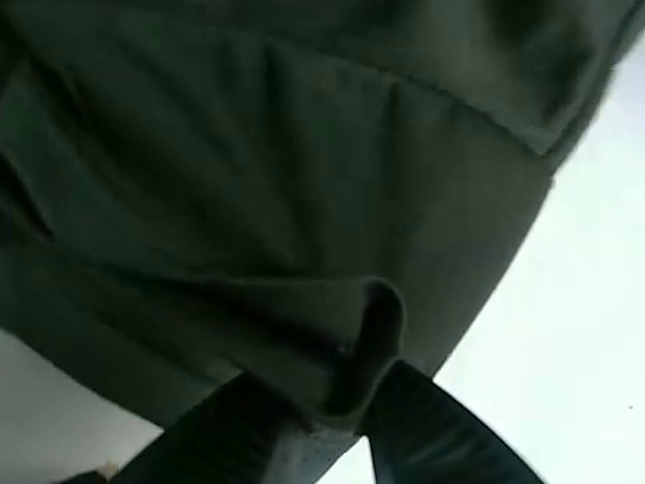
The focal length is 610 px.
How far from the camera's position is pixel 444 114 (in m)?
0.162

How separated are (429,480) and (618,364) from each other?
0.396ft

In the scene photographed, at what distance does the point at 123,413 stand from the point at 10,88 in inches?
3.52

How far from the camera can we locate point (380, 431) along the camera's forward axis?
4.03 inches

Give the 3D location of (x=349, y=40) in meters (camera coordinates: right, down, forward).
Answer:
(0.007, -0.051, 0.159)

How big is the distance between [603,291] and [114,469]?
152 mm

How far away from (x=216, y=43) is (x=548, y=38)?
8.5 centimetres

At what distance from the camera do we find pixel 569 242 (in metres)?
0.175

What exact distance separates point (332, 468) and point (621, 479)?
3.69 inches

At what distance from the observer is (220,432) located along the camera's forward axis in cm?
10.3

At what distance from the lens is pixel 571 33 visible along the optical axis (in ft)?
0.522

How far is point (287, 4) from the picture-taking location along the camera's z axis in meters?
0.157

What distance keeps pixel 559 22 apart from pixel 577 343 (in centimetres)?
9.2

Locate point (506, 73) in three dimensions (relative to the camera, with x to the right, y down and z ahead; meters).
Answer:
(0.049, -0.045, 0.162)

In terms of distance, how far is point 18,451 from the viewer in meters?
0.178

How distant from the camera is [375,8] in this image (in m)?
0.157

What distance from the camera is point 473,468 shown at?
89 mm

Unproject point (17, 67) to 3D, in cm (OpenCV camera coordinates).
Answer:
(-7.2, -4.1, 15.5)
